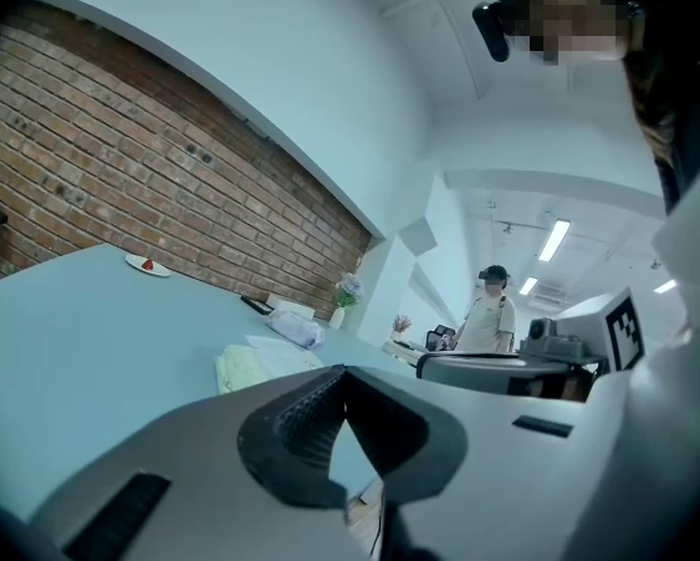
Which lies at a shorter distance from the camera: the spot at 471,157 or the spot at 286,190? The spot at 286,190
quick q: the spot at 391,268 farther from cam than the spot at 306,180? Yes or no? Yes
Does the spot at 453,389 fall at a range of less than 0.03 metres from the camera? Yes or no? No
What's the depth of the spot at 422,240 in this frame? Approx. 1.348 metres
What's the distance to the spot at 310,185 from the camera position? Approx. 0.889 metres
